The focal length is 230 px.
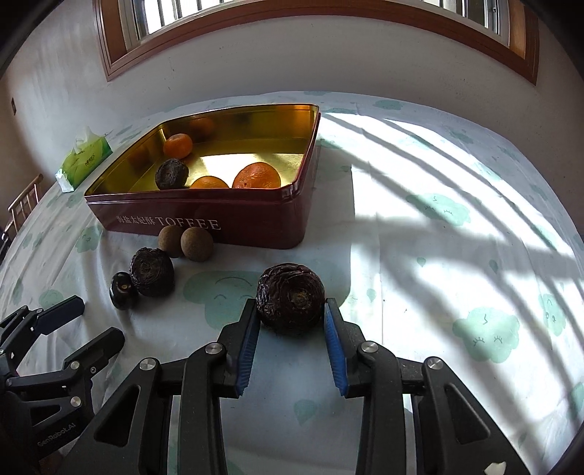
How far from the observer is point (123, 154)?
0.677 ft

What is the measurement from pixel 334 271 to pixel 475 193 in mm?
203

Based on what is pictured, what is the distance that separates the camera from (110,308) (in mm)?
133

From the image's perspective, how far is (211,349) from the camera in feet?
0.243

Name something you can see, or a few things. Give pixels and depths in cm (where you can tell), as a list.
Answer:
- wrinkled dark fruit (171, 173): 20.0 cm
- green tissue pack (84, 158)
- red toffee tin (226, 216): 14.0 cm
- smooth dark fruit (123, 285): 12.4 cm

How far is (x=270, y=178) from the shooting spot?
0.161 m

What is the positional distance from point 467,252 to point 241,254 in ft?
0.592

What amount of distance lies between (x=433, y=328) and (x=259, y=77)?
690mm

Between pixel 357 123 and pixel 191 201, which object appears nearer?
pixel 191 201

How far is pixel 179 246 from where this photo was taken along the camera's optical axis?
15.0cm

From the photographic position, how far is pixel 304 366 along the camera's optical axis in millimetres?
108

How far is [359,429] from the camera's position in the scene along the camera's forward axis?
8.2cm

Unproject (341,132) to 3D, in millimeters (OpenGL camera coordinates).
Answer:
(71, 161, -276)

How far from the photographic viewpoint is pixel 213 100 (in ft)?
1.495

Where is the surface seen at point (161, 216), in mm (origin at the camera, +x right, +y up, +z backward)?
(-100, 25, -153)

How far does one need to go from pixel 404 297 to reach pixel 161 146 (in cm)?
35.5

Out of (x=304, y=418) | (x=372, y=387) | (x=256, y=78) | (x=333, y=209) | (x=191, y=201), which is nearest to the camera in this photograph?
(x=372, y=387)

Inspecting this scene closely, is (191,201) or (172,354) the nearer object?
(172,354)
